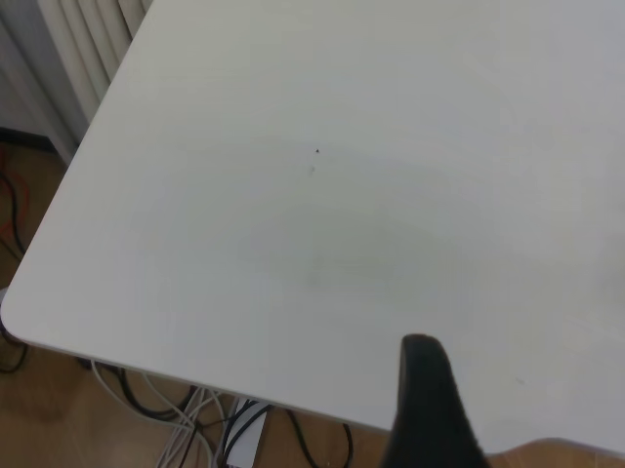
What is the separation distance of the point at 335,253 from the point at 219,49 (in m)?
0.271

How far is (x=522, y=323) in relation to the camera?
0.493 metres

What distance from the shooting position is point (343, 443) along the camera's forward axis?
4.675 ft

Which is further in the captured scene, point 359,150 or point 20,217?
point 20,217

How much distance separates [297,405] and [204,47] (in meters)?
0.391

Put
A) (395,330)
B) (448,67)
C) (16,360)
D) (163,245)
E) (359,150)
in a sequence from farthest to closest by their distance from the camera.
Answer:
(16,360) > (448,67) > (359,150) > (163,245) > (395,330)

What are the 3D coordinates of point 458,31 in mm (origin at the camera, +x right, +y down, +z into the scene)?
(148, -224, 643)

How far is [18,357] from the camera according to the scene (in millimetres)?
1558

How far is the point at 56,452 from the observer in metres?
1.438

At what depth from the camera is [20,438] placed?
145.4 centimetres

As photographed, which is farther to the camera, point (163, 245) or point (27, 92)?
point (27, 92)

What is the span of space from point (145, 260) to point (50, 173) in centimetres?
150.1

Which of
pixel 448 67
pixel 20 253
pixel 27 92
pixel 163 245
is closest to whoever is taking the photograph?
pixel 163 245

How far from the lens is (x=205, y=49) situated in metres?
0.638

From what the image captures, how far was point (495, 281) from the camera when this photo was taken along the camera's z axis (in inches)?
20.11

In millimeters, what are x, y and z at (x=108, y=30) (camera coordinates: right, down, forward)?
(-306, -307, 879)

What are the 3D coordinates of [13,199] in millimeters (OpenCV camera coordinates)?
(-913, -125, 1804)

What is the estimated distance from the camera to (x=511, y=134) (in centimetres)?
58.1

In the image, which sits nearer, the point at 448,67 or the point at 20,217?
the point at 448,67

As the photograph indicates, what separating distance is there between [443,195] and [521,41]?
213 mm

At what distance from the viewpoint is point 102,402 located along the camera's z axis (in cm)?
150.0

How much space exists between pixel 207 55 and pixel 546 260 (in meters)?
0.396

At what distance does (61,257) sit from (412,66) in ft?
1.275
